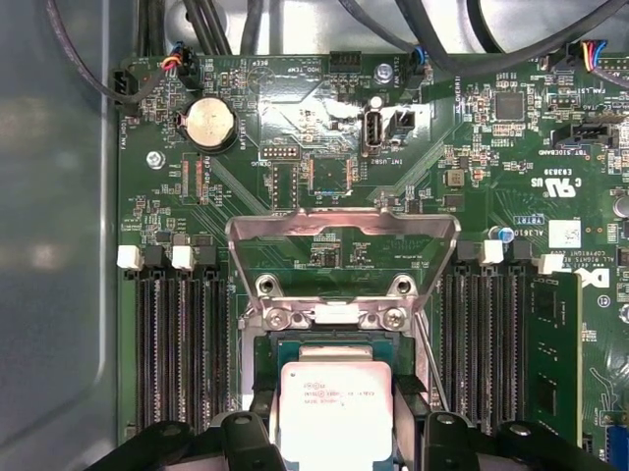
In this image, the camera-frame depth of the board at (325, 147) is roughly 0.162 meters.
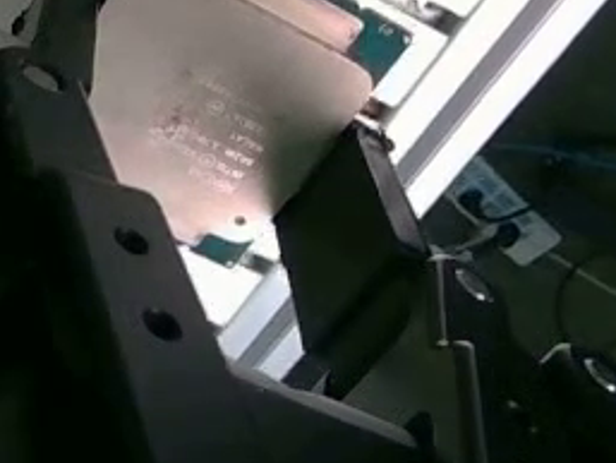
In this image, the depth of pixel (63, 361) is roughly 0.075 meters.
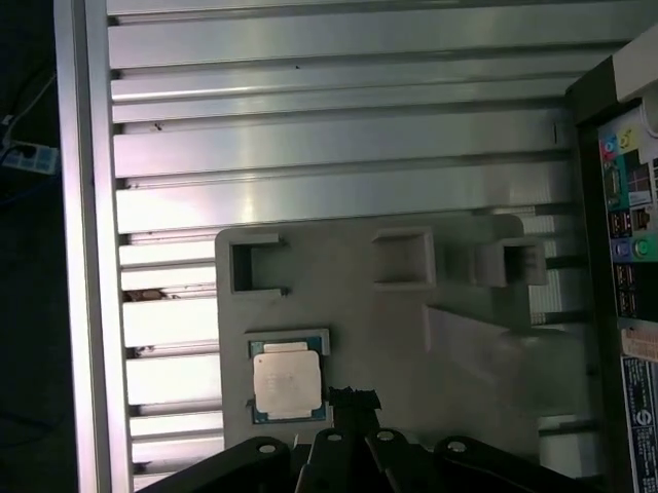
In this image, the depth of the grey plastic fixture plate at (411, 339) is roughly 0.282 meters.
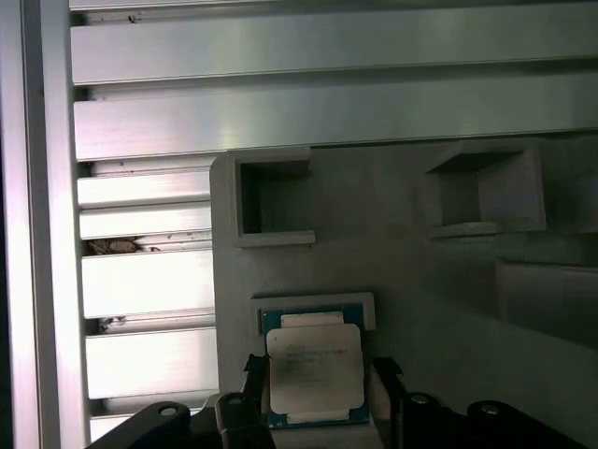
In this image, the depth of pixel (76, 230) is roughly 0.187 meters.
